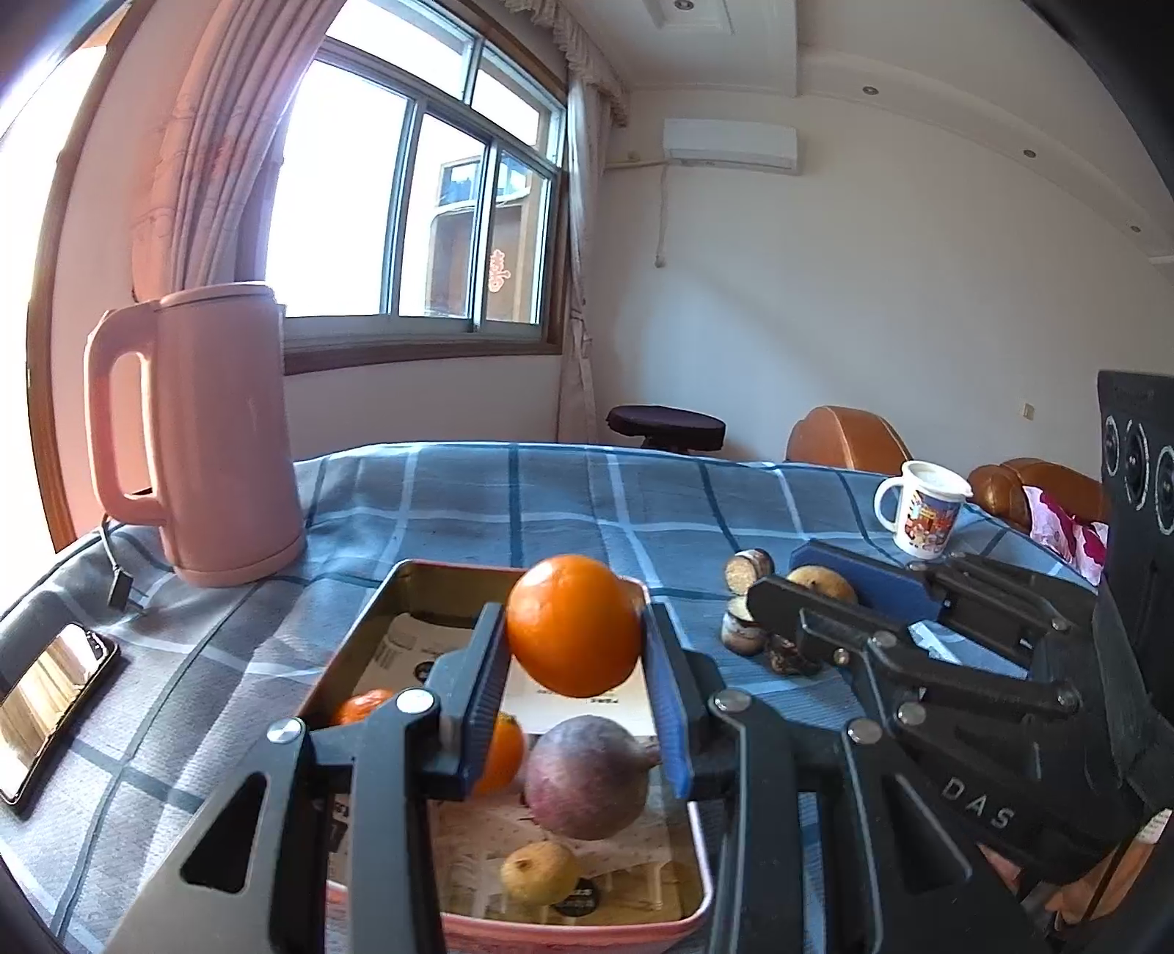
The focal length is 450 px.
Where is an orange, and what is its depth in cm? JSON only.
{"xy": [572, 624], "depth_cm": 10.4}
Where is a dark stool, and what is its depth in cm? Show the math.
Pixel: (666, 428)
Edge pixels: (607, 419), (724, 438)
Span in the image = sqrt((724 - 607)**2 + (438 - 419)**2) = 119 px
Physical span ~ 58.6 cm
Depth = focal length * physical span / span in the image = 450 * 58.6 / 119 = 221.6 cm
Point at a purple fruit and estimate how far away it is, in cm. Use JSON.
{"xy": [585, 770], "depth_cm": 13.5}
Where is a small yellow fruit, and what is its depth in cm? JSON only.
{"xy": [540, 872], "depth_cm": 11.4}
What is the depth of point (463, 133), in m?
1.35
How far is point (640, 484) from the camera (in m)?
0.46
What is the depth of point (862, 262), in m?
1.87
